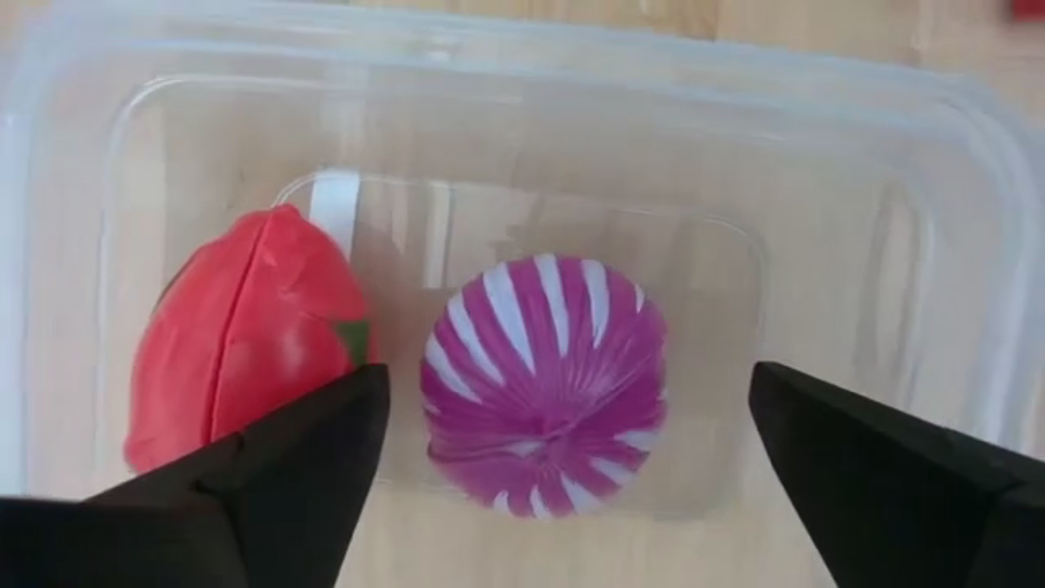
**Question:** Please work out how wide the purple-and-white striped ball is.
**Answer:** 5.0cm

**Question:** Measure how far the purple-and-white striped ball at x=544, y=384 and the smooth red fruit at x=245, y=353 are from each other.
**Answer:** 5.6cm

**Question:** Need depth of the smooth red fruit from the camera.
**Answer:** 9.8cm

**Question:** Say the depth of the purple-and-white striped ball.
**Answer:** 10.3cm

